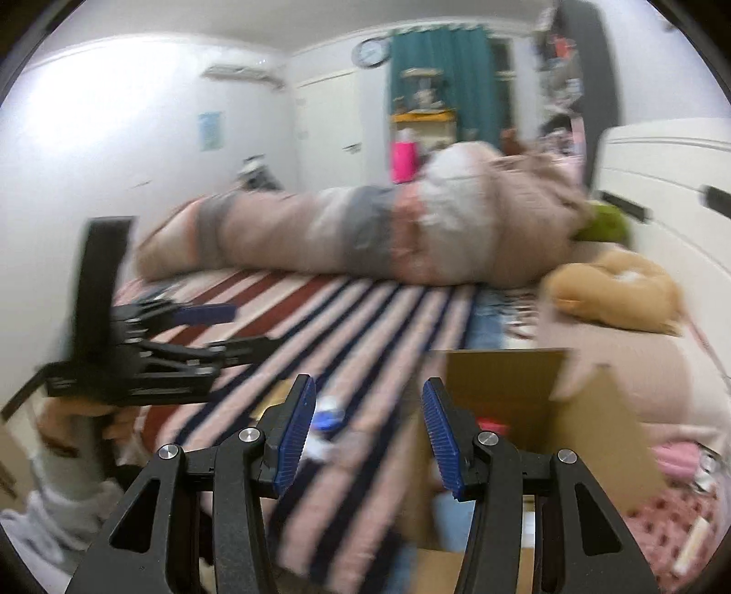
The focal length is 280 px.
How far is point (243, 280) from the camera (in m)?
0.827
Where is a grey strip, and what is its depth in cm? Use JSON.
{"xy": [366, 230], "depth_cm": 71.3}
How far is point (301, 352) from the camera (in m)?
0.526
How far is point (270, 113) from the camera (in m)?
2.596
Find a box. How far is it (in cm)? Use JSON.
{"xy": [503, 386], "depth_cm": 24.5}
